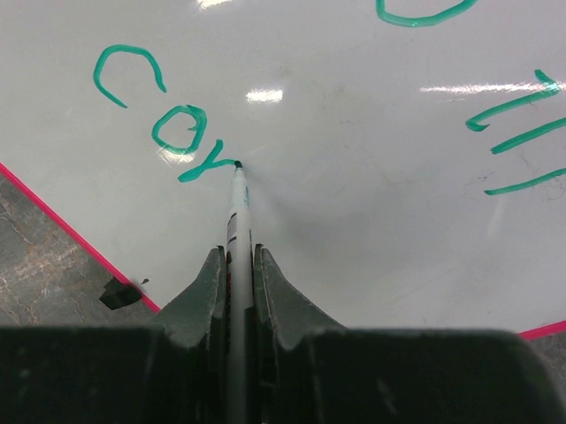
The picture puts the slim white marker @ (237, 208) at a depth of 15.8 cm.
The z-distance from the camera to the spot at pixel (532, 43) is 14.3 cm.
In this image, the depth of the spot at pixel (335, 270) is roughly 21.2 cm.
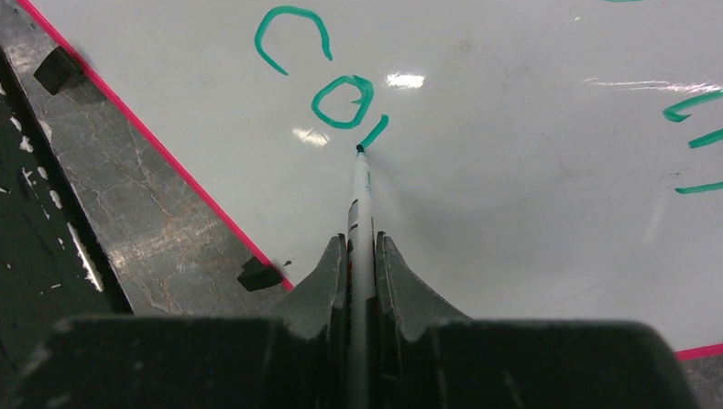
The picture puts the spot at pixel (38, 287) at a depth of 24.1 cm.
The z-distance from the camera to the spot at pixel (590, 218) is 17.1 cm.
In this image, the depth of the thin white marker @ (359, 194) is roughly 15.8 cm.
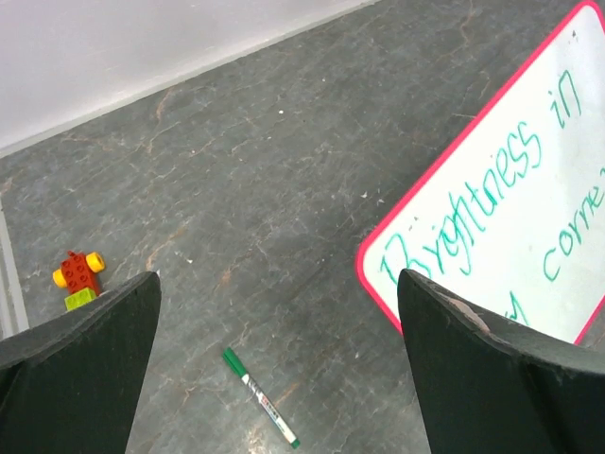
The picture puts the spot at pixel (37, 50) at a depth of 57.7 cm.
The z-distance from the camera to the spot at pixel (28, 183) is 62.7 cm.
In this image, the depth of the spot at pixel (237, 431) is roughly 47.2 cm.
